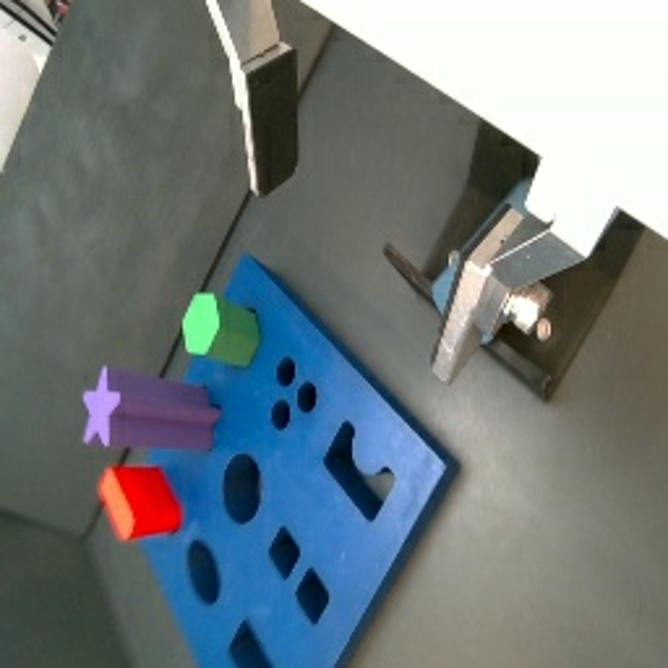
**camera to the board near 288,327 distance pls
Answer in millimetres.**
~343 millimetres.

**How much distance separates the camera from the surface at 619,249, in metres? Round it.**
~0.26 metres.

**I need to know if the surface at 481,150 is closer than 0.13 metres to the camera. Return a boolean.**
False

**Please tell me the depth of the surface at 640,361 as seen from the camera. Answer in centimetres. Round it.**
~26 centimetres.

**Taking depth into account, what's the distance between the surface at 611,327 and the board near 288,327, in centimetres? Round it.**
~23 centimetres.

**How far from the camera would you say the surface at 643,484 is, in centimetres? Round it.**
~25 centimetres.

